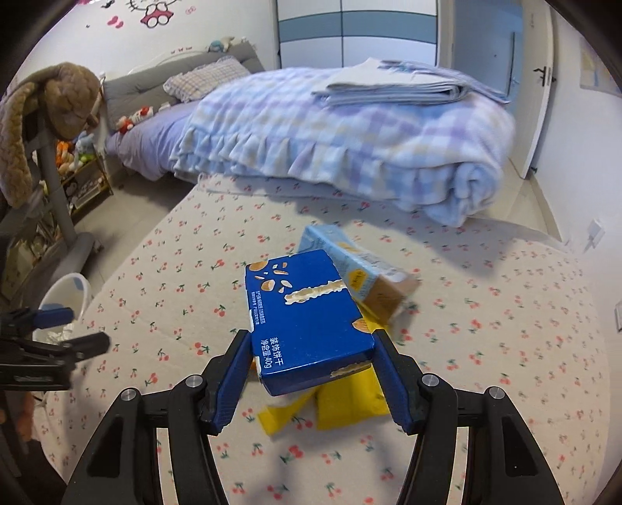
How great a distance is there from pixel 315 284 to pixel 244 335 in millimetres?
54

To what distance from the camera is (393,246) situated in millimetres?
287

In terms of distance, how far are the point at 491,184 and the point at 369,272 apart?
0.574 feet

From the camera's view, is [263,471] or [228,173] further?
[228,173]

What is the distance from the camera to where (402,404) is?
6.6 centimetres

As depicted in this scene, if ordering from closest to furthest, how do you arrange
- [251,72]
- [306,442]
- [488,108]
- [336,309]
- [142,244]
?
[336,309] < [306,442] < [488,108] < [142,244] < [251,72]

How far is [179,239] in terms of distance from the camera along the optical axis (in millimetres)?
315

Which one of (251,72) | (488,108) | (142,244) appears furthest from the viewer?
(251,72)

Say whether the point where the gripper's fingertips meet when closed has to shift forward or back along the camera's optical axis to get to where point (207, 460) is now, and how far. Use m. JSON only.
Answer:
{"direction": "back", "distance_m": 0.087}

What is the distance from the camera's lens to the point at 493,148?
178 millimetres

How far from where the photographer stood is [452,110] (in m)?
0.200

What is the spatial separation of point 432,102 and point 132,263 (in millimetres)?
473

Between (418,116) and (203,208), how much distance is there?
1.153 ft

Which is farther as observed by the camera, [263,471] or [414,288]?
[414,288]

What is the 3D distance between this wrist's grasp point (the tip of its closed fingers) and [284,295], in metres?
0.031

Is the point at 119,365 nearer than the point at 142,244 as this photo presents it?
Yes

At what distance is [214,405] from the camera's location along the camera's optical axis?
64mm

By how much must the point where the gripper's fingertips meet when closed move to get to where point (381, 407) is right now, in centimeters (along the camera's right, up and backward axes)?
(5.3, -6.9, -3.2)

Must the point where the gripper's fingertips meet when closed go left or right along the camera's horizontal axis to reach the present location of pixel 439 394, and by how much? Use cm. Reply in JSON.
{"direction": "right", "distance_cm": 4.1}

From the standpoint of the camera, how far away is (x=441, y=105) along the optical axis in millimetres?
213

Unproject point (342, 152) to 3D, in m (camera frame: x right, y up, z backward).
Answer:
(0.037, 0.152, -0.273)

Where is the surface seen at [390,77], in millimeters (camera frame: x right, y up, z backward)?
(110, 277, -241)

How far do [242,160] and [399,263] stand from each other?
11.13 inches

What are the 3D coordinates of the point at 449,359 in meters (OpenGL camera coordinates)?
(0.130, -0.081, -0.191)

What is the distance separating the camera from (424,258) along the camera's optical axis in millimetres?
273

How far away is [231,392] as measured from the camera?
0.078 metres

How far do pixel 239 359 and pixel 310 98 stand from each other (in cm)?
36.0
